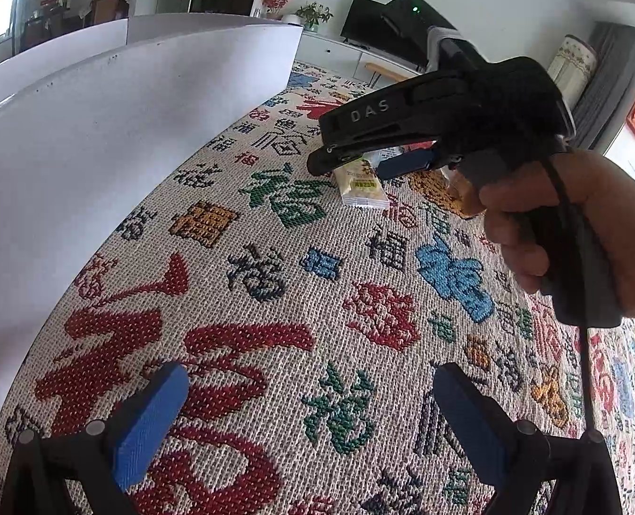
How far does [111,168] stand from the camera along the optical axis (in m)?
0.118

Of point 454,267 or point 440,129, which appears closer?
point 440,129

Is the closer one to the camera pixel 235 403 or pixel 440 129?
pixel 235 403

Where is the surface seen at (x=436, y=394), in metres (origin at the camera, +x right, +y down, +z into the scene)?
(0.048, 0.054, 0.100)

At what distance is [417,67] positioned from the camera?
2251 millimetres

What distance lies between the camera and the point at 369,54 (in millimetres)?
2173

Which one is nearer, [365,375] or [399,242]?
[365,375]

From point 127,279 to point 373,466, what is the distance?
150 millimetres

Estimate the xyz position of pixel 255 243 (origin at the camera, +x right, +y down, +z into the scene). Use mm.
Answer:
(-36, -9, 168)

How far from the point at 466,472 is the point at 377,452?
0.190 feet

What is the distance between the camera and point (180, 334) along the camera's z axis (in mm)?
119

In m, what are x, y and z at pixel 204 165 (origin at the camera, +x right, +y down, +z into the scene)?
(-0.086, -0.072, 0.203)

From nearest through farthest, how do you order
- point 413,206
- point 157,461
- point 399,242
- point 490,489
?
point 157,461, point 490,489, point 399,242, point 413,206

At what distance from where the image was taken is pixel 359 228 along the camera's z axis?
202 mm

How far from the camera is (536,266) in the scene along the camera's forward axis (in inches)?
4.64

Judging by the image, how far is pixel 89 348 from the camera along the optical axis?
98mm

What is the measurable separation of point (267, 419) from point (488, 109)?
16.5cm

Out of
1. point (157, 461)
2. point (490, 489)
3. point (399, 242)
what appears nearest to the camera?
point (157, 461)

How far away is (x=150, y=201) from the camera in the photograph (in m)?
0.165

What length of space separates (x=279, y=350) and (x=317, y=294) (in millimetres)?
39

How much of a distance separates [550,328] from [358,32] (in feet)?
9.801

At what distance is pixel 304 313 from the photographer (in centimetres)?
14.6

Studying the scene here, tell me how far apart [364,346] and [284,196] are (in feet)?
0.385
